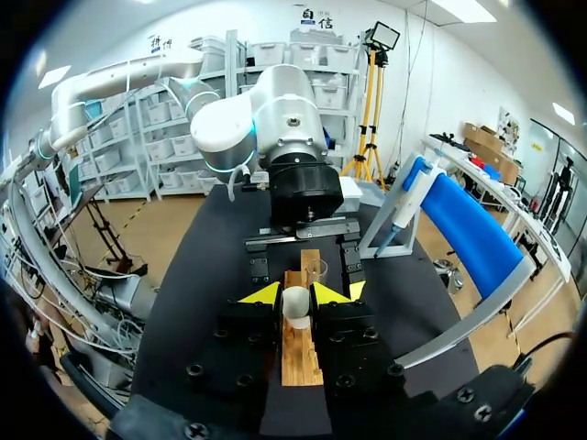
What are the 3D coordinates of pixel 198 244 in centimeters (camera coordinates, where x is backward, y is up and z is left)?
(-48.0, -8.3, 27.2)

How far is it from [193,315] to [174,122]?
2.00 metres

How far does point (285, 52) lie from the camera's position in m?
1.36

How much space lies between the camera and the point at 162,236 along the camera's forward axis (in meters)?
1.56

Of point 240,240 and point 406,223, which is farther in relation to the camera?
point 240,240

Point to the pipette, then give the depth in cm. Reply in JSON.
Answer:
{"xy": [407, 197], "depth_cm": 27.1}

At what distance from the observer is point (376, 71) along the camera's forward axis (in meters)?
1.65

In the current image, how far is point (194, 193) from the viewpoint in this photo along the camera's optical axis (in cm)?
217.6

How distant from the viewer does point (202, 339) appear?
27.5 cm

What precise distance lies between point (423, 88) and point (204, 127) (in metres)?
2.85

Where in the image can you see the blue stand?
[468, 229]

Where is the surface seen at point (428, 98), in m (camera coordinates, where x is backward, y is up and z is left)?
(-1.839, 1.590, -1.804)

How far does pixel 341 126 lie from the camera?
2122 millimetres

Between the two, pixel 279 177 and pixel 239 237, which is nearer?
pixel 279 177

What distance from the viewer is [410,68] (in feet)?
5.30

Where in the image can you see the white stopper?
(295,305)

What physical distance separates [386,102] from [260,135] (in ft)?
7.96

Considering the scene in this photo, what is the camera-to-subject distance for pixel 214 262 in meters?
0.43

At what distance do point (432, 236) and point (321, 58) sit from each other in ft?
6.71

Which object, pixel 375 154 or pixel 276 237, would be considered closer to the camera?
pixel 276 237
